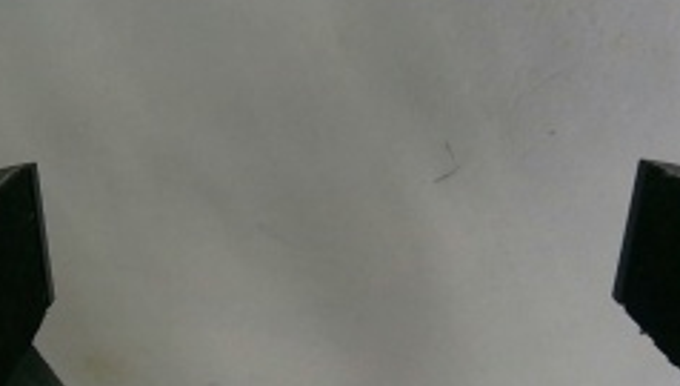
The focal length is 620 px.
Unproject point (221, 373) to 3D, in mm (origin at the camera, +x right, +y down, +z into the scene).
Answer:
(-27, 41, 142)

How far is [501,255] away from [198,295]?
6.6 centimetres

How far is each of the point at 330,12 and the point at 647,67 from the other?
0.064 m

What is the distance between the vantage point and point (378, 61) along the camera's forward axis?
0.121m

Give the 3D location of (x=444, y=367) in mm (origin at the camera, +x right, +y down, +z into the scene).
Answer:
(23, 40, 148)

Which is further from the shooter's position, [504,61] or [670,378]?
[670,378]

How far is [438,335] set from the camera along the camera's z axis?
5.70 inches

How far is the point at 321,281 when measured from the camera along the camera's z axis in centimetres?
13.6

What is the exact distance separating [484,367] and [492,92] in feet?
0.210

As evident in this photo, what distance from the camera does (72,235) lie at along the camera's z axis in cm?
12.5

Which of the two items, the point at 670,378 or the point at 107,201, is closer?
the point at 107,201

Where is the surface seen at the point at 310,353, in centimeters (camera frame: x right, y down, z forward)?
(-0.7, 3.6, 14.2)

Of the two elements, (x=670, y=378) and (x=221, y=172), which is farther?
(x=670, y=378)

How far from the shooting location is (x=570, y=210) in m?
0.138

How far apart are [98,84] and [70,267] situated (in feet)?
0.133

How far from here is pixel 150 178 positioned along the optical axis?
123mm

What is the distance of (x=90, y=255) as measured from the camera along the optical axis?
12.7 centimetres

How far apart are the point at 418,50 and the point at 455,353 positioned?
7.0 centimetres

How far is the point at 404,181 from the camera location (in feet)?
0.427

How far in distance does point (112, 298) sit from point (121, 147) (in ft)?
0.114

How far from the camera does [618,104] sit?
0.131m
